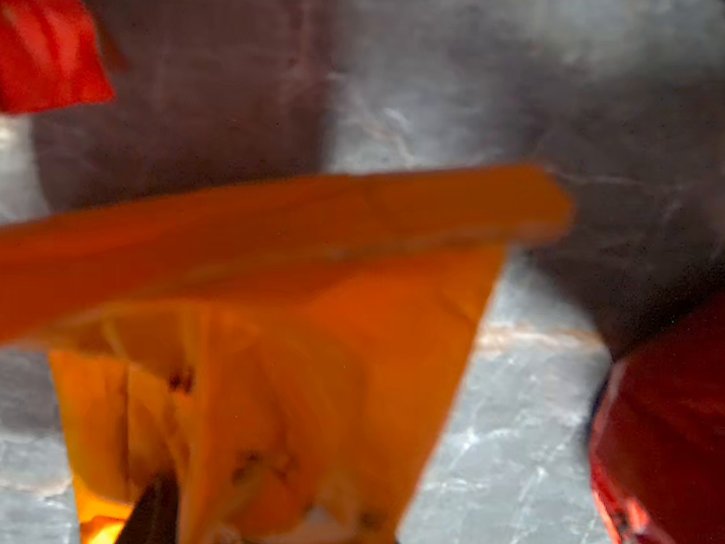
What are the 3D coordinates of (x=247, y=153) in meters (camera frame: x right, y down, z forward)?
(-0.016, -0.015, 0.071)

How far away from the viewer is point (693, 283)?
0.11 m

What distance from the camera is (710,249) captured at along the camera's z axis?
10.3cm

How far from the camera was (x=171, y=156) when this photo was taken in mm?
68

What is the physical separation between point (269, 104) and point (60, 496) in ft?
0.27

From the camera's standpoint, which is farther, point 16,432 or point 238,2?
point 16,432

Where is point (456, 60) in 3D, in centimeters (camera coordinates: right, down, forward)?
(1.2, -2.6, 7.1)

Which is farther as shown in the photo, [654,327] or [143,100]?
[654,327]

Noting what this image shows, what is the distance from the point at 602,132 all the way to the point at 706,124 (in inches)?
0.61

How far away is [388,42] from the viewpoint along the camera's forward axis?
6.7 centimetres

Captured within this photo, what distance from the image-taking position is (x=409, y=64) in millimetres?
70

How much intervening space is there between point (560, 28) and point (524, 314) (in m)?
0.05

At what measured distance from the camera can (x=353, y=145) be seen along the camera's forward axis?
2.92 inches

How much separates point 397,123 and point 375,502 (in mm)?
46

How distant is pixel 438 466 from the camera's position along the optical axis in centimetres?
12.1

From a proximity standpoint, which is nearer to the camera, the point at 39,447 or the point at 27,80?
the point at 27,80

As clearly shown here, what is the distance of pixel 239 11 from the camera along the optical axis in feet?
0.20
